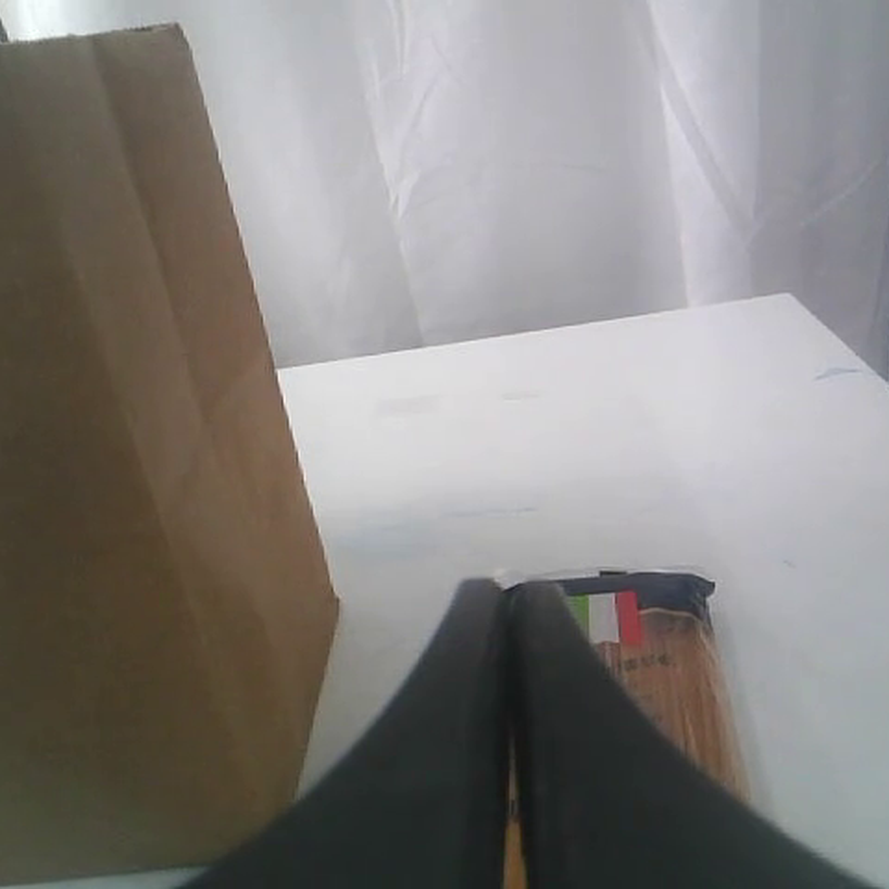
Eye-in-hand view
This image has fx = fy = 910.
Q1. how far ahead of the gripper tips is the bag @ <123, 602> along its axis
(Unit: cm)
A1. About 12.9 cm

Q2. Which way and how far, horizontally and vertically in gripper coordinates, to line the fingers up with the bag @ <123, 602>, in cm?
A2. Left: 10.8 cm, down: 7.1 cm

